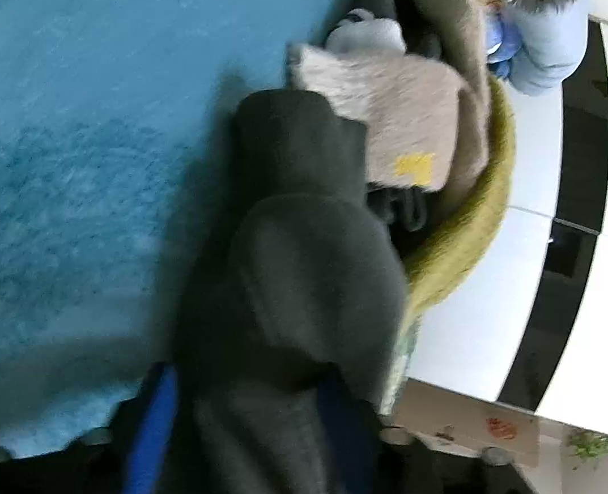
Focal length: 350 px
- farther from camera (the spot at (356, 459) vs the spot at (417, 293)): The spot at (417, 293).
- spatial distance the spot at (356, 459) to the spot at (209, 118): 5.1 in.
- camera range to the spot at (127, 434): 2.7 in.
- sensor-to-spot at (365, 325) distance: 5.0 in.
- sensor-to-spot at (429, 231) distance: 11.4 in.
